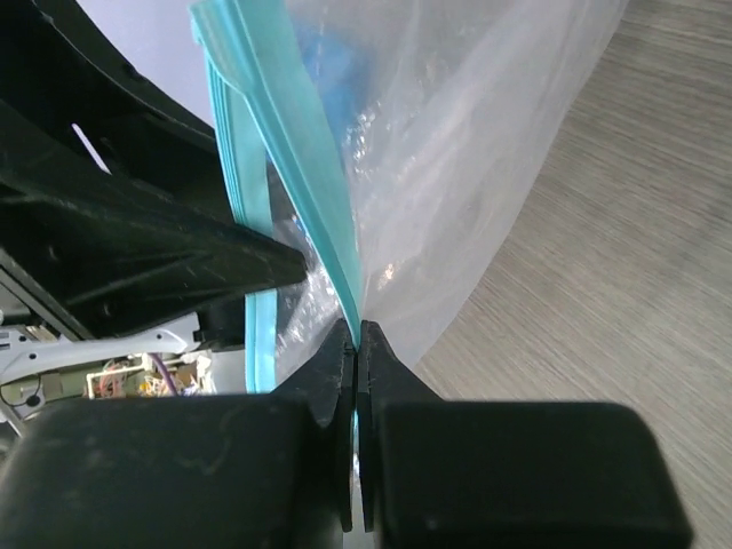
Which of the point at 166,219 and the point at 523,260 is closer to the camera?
the point at 166,219

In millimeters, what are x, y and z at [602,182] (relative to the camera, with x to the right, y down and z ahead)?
(142, -55, 269)

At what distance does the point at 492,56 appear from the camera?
294 millimetres

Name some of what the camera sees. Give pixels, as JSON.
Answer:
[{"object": "thin zipper", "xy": [291, 127]}]

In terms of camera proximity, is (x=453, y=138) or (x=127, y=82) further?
(x=453, y=138)

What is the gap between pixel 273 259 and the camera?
0.515 feet

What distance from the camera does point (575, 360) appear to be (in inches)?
11.62

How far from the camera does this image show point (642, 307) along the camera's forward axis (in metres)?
0.258

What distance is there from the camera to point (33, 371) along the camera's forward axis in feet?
1.326

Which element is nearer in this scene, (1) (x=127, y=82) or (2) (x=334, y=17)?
(1) (x=127, y=82)

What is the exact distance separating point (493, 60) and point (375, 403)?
11.17 inches

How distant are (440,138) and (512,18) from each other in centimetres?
8.6

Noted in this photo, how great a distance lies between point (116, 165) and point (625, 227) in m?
0.265

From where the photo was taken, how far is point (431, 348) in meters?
0.408

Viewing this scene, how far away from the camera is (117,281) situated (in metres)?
0.149

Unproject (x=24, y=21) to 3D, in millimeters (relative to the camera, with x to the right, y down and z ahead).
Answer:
(-106, -78, 137)

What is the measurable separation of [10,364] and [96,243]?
13.65 inches

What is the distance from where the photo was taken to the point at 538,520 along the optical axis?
2.9cm
